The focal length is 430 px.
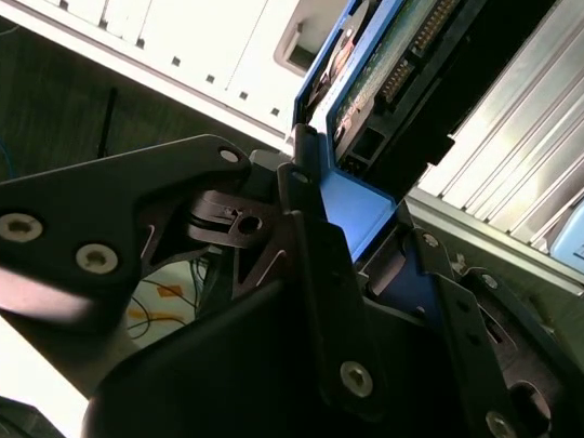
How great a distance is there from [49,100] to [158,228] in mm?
1500

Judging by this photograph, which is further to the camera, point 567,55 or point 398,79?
point 567,55

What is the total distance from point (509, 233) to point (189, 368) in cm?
60.1

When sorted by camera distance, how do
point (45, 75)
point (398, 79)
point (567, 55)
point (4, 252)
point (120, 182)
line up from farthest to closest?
point (45, 75) > point (567, 55) > point (398, 79) > point (120, 182) > point (4, 252)

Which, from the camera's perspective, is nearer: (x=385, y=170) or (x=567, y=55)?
(x=385, y=170)

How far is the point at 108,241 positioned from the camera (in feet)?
0.248

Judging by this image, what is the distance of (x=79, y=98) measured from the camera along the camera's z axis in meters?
1.346

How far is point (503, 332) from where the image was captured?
0.112 metres

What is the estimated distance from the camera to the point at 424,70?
117mm

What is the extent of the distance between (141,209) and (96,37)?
44.3 centimetres

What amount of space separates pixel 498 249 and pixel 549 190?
0.106 m

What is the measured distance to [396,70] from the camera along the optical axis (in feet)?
0.404

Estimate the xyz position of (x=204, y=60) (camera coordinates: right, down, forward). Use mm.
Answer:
(-94, -172, 460)

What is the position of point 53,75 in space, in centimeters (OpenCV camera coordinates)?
(-72.4, -43.8, 130.8)

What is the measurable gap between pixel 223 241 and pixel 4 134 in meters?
1.634

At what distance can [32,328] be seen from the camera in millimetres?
71

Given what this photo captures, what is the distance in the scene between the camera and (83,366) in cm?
7.0

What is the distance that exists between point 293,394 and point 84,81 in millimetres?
1466

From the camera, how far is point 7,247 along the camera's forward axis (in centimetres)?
6.7

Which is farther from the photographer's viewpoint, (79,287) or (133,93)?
(133,93)

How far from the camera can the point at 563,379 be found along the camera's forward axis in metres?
0.097

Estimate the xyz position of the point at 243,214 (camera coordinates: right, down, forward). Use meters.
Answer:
(-0.013, -0.001, 0.114)

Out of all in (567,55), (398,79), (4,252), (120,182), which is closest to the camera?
(4,252)
